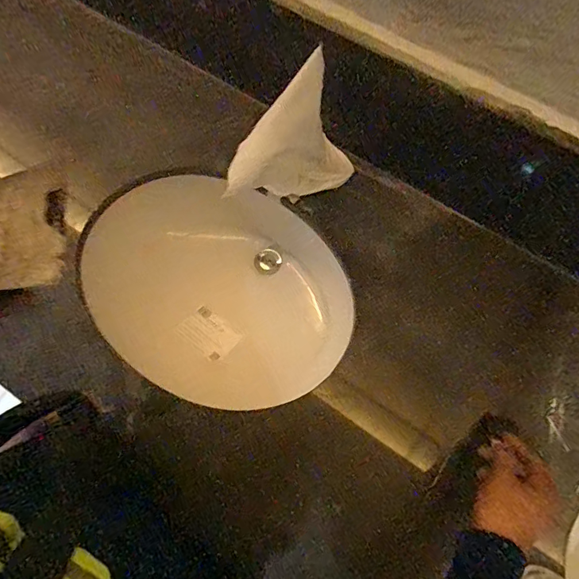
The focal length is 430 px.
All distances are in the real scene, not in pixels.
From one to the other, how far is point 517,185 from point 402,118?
0.547 ft

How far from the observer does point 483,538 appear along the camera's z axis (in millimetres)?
420

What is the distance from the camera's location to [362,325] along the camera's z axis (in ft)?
2.02

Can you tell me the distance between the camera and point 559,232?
528mm

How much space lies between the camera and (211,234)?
825 millimetres

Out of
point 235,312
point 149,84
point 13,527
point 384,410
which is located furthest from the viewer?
point 235,312

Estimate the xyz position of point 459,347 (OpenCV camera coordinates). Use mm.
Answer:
(229, 78, 583)

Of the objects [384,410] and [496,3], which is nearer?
[496,3]

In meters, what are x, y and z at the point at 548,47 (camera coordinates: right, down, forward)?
(0.267, -0.249, 0.444)

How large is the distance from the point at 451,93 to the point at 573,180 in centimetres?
17.4

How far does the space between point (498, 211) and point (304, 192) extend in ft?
0.91

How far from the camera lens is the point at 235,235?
2.757ft

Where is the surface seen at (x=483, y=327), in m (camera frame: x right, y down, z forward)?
(0.262, 0.052, 0.583)

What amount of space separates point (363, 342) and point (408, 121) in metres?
0.30

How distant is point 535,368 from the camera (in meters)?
0.58

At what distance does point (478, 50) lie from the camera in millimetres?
469

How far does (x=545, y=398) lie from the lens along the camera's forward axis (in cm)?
57.5

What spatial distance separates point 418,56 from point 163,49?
36.2 centimetres

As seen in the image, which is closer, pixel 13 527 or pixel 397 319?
pixel 13 527

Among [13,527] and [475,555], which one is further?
[475,555]

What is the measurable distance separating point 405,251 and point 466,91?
21.1 cm

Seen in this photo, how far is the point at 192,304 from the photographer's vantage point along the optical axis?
793 millimetres

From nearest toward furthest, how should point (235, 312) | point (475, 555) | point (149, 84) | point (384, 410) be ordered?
1. point (475, 555)
2. point (384, 410)
3. point (149, 84)
4. point (235, 312)
